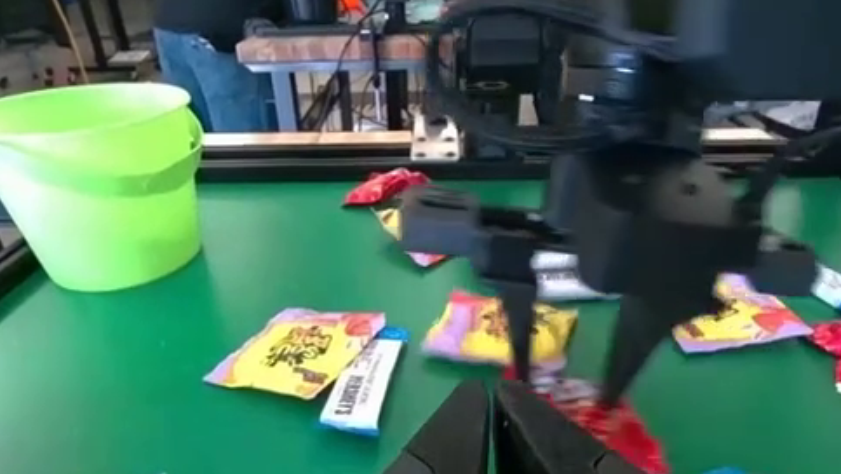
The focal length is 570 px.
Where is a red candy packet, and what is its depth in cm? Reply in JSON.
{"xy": [615, 426], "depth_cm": 27.1}
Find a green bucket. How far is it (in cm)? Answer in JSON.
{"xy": [84, 148], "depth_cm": 33.5}
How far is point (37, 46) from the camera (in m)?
4.595
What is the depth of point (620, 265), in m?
0.191
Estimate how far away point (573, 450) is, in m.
0.074
